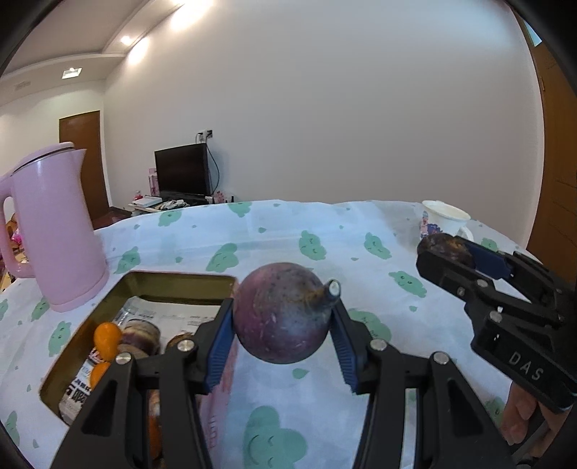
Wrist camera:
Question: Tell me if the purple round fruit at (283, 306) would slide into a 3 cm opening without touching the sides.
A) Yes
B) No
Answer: B

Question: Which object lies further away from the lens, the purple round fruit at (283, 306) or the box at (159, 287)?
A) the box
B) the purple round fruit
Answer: A

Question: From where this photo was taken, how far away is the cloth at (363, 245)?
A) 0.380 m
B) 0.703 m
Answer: A

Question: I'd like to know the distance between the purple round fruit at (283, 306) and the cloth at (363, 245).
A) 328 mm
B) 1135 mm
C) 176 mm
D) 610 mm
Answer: A

